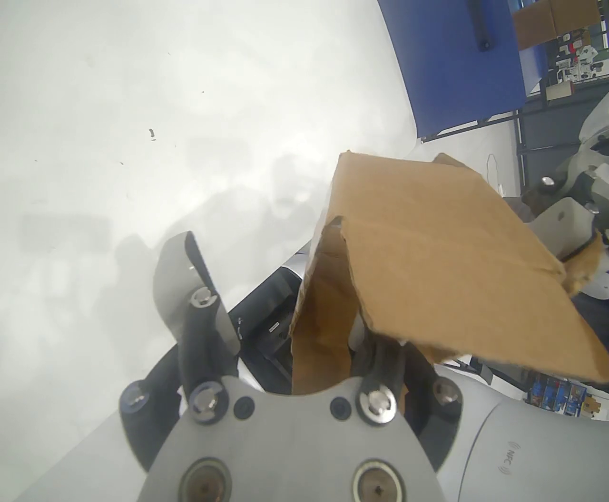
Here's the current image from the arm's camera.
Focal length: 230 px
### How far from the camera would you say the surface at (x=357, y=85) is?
40.1 centimeters

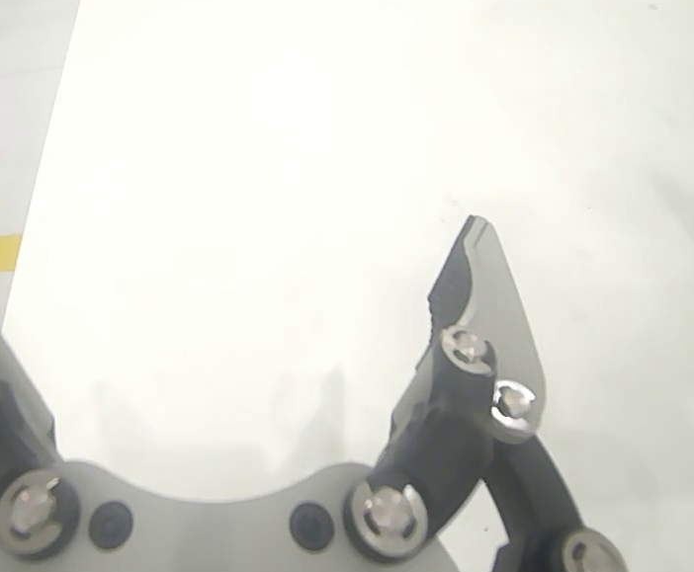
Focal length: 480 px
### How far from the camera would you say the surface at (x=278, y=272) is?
30.3 centimeters

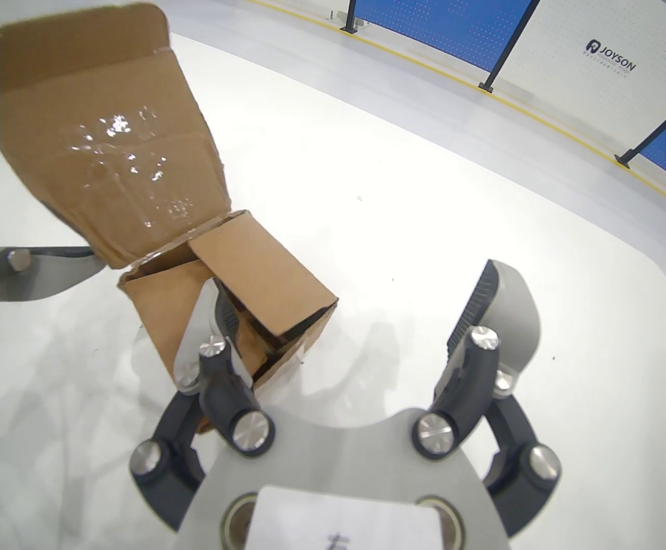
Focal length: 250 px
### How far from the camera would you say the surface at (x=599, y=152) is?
227.2 centimeters

